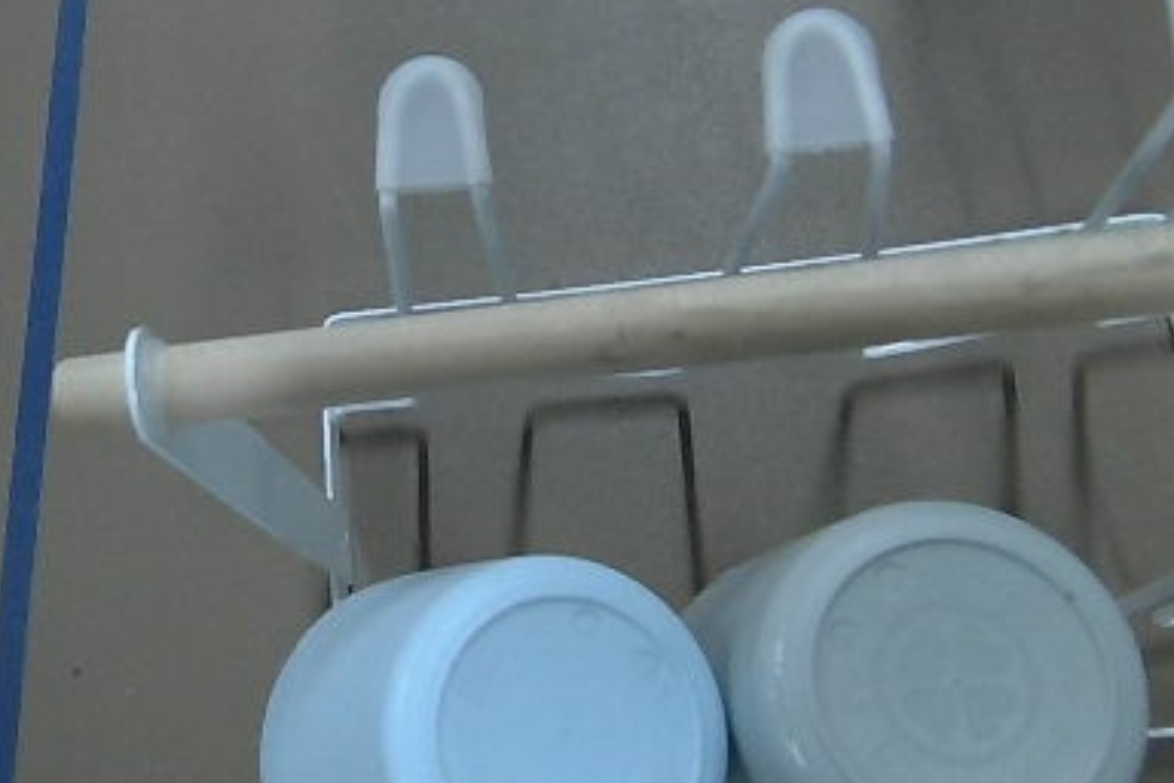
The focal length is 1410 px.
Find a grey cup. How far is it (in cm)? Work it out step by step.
Pixel: (924, 714)
Opposite edges: (732, 727), (1147, 700)
Size in the image = √((1147 - 732)² + (727 - 700)²) = 416 px
True size ≈ 6.0 cm
Depth = focal length × true size / size in the image = 1410 × 6.0 / 416 = 20.3 cm
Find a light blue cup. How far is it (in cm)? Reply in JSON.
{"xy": [490, 753], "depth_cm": 21.6}
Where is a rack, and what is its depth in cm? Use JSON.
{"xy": [704, 334], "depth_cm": 21.3}
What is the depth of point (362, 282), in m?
0.414
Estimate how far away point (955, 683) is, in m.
0.208
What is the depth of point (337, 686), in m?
0.243
